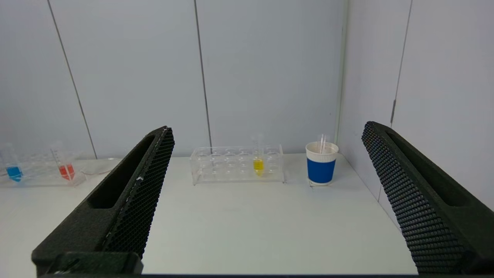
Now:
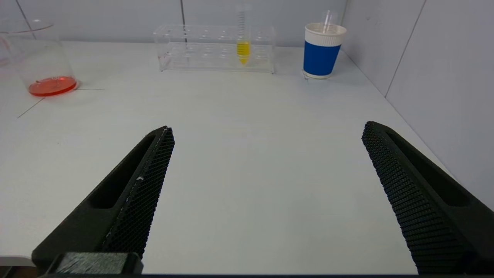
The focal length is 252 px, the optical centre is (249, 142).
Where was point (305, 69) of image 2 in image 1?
[309, 177]
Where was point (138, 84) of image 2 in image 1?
[178, 200]
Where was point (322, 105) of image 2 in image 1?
[325, 213]
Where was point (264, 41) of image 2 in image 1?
[275, 150]
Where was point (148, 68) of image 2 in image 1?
[184, 184]
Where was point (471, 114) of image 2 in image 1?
hidden
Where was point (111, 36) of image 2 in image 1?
hidden
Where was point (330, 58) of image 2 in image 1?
[328, 170]
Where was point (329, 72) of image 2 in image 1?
[330, 179]
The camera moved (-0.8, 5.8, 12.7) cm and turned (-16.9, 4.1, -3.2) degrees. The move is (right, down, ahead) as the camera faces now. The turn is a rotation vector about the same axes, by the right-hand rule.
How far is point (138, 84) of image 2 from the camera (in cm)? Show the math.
In image 1: (178, 200)
Lens distortion: small
Without the rotation = (178, 200) rotated by (16.9, -4.1, 3.2) degrees = (159, 121)
Shift in y = 121 − 84 = 37 px
Pixels from centre = 121 − 142 = -21 px
Depth = (focal length × move down − pixels from centre × move ahead) / shift = (252 × 5.8 − (-21) × 12.7) / 37 = (1461.6 − (-266.7)) / 37 = 1728.3 / 37 = 46.7 cm
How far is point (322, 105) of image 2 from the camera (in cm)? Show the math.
In image 1: (325, 213)
Lens distortion: small
Without the rotation = (325, 213) rotated by (16.9, -4.1, 3.2) degrees = (301, 140)
Shift in y = 140 − 105 = 35 px
Pixels from centre = 140 − 142 = -2 px
Depth = (focal length × move down − pixels from centre × move ahead) / shift = (252 × 5.8 − (-2) × 12.7) / 35 = (1461.6 − (-25.4)) / 35 = 1487 / 35 = 42.5 cm
